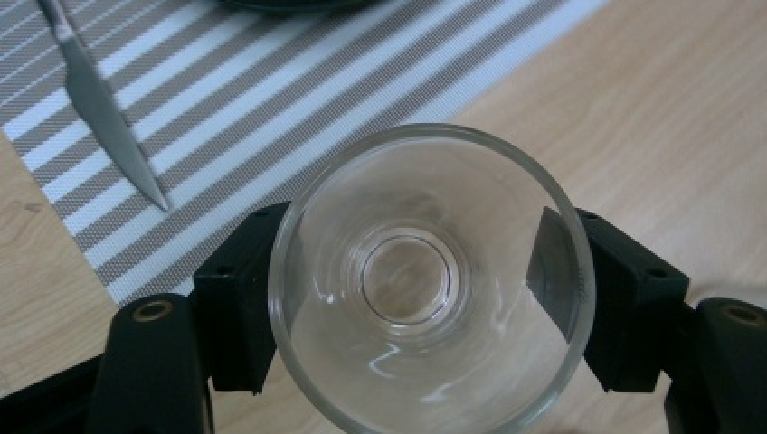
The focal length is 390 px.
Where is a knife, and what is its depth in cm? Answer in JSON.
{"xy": [104, 109], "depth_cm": 21.8}
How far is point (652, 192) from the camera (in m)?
0.207
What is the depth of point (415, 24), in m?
0.224
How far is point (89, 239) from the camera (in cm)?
21.0
